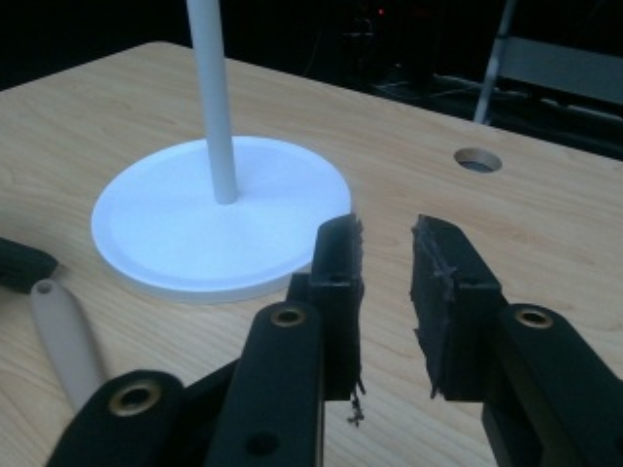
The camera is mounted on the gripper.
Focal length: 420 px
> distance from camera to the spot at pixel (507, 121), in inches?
Looks like 69.8in.
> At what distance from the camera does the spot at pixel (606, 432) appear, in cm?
Close to 4.6cm.
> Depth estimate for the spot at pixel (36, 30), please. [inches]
Approximately 52.1in.
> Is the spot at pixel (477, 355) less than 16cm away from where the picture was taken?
Yes.
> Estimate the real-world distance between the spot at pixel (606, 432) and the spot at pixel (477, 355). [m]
Looks like 0.031m.
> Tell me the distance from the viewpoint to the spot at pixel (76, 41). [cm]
Depth: 142.5cm.
